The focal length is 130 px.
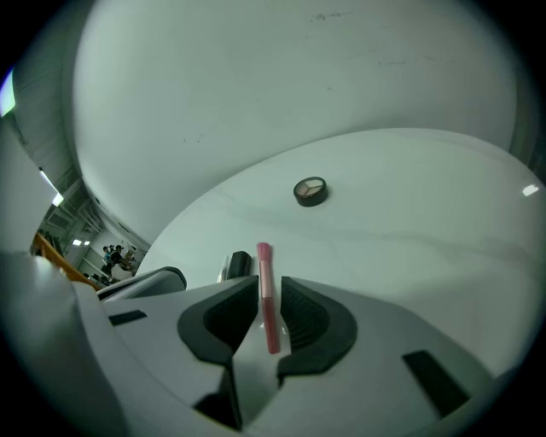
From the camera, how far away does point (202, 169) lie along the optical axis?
48.9 cm

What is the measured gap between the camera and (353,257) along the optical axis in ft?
0.349

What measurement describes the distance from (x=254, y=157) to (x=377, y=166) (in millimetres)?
358

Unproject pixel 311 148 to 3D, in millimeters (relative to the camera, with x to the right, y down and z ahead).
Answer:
(107, -170, 308)

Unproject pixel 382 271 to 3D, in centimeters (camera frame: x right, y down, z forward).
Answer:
(9.6, 5.0, 8.4)

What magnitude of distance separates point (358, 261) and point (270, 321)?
0.102 metres

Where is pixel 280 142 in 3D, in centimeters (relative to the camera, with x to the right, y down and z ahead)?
(2.8, -22.0, 36.3)

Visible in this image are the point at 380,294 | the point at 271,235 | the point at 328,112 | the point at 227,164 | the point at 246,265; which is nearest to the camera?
the point at 380,294

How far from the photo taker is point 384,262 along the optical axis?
3.47 inches

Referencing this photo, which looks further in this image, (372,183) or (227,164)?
(227,164)

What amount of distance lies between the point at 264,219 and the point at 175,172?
1.943ft

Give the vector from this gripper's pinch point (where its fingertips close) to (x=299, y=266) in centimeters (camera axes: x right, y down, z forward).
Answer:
(3.6, 0.2, 2.0)

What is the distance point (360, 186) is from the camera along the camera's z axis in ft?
0.515

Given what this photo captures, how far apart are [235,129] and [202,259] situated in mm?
379

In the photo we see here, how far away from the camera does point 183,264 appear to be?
225 mm

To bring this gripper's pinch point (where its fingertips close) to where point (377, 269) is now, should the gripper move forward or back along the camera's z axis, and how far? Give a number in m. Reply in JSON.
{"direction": "back", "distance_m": 0.018}

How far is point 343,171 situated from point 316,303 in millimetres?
202

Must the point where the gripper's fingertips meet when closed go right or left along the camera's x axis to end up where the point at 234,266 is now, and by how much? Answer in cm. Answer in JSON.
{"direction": "left", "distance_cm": 3.6}

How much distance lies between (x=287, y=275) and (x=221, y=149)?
17.86 inches

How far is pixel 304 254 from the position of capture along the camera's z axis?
0.438ft

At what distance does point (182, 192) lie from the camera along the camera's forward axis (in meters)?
0.614

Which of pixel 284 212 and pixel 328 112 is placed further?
pixel 328 112

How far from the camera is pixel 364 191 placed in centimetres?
14.8

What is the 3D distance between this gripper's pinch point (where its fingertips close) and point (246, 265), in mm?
44

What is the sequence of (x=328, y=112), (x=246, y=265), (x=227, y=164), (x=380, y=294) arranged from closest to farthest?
(x=380, y=294)
(x=246, y=265)
(x=328, y=112)
(x=227, y=164)

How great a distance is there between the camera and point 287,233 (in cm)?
16.4

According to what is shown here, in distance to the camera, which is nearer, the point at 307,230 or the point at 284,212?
the point at 307,230
